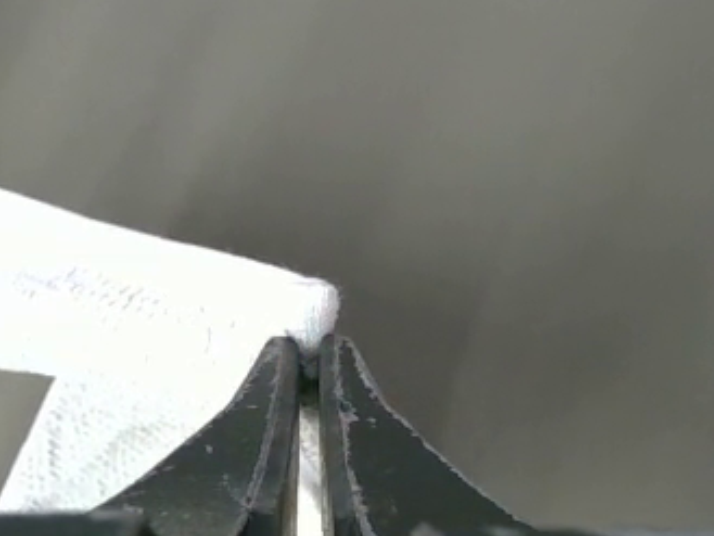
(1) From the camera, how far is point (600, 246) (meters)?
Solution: 0.311 m
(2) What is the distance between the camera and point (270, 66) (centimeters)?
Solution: 40.0 cm
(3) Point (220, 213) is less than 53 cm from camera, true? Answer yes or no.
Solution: yes
